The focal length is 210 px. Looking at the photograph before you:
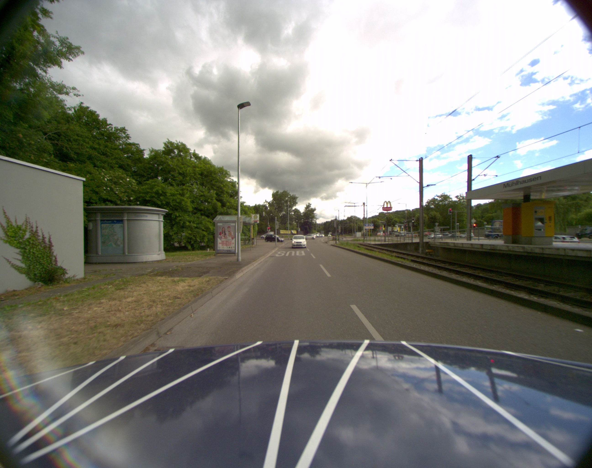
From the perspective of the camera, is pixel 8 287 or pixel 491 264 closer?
pixel 8 287

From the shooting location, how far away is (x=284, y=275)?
8.45 metres

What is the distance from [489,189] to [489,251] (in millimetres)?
2886

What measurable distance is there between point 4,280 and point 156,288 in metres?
3.40

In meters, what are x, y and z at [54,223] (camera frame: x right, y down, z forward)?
(-7.36, -0.40, 6.29)

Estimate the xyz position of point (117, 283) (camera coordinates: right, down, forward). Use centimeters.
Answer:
(-604, 160, 701)

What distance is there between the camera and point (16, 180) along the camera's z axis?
545 cm

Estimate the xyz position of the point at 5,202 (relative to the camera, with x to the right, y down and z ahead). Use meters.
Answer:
(-7.34, -0.84, 5.23)

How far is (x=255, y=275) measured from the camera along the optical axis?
862cm

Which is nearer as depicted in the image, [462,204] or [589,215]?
[589,215]

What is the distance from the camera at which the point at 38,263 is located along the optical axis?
19.3ft

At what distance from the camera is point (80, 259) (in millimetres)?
7087

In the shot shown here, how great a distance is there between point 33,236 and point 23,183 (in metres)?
1.43

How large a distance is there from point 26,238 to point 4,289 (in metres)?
1.33

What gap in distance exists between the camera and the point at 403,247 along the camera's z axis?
19701 millimetres

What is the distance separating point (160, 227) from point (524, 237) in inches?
717

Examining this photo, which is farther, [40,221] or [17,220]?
[40,221]

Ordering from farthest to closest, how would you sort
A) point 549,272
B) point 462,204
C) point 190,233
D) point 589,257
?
point 462,204, point 190,233, point 549,272, point 589,257

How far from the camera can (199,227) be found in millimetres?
17964

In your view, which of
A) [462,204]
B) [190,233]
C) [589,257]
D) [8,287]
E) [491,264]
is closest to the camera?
[8,287]

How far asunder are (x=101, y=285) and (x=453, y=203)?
300 feet

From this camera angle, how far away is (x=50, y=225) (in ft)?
20.4

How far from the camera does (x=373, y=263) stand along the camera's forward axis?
11047 millimetres
